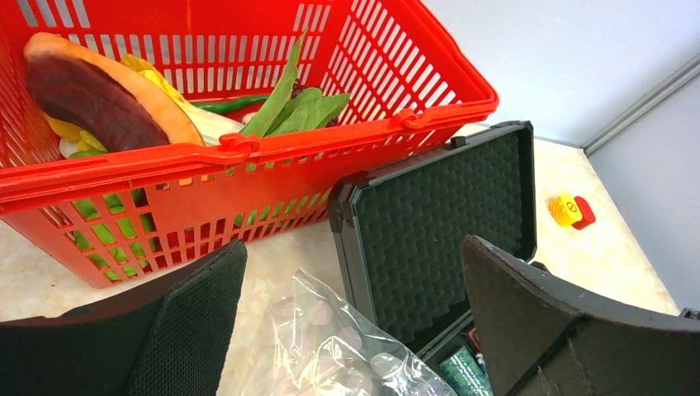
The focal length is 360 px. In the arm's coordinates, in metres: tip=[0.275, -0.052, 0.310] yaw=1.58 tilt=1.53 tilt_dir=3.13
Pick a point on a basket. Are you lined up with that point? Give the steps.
Basket: pixel (241, 189)
Going straight down, the gripper lands at: (258, 379)
Gap right in the image ≈ -0.055 m
Gap up in the image ≈ 0.112 m
Image right, in the arm's axes = (cos(yaw), sin(yaw)) = (cos(1.58), sin(1.58)) = (-0.009, 1.000)
Image up, in the arm's axes = (-sin(yaw), cos(yaw)) = (-1.000, -0.009)
Move = gap right * image right + gap up * image up = -0.055 * (-0.009, 1.000) + 0.112 * (-1.000, -0.009) = (-0.112, -0.056) m
Goal = tip + move = (0.275, -0.052) + (-0.112, -0.056) = (0.163, -0.108) m
Distance to move = sqrt((-0.112)^2 + (-0.056)^2) = 0.125 m
Lined up (within 0.02 m)? 0.125 >= 0.02, so no
